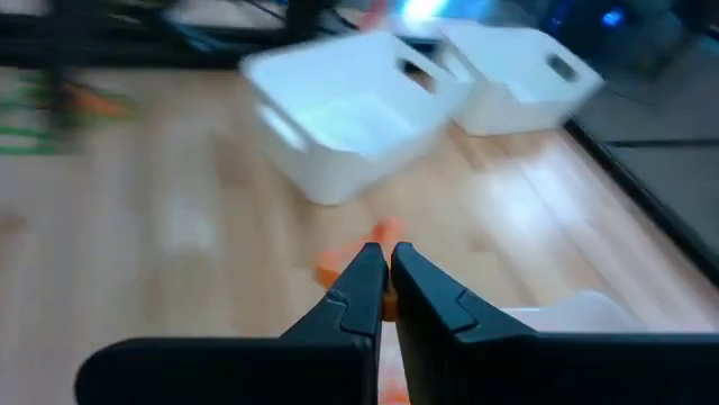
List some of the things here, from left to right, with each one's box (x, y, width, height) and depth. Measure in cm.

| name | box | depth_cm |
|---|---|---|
| white plastic object | [242, 32, 226, 173] | 43.6 |
| white plastic basket | [379, 290, 267, 114] | 25.4 |
| white plastic object | [437, 22, 166, 114] | 58.7 |
| white plastic object | [503, 291, 142, 42] | 25.4 |

